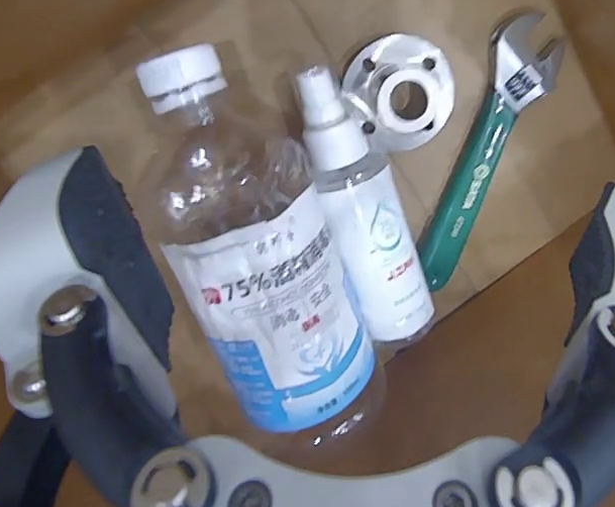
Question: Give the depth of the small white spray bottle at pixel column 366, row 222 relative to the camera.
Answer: 221 mm.

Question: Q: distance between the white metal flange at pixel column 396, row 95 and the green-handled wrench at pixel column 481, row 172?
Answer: 61 mm.

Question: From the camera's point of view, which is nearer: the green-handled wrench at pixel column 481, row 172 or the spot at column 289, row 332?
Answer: The spot at column 289, row 332.

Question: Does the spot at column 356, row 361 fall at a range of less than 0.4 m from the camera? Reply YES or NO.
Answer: YES.

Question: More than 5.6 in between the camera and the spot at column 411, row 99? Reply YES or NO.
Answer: YES.

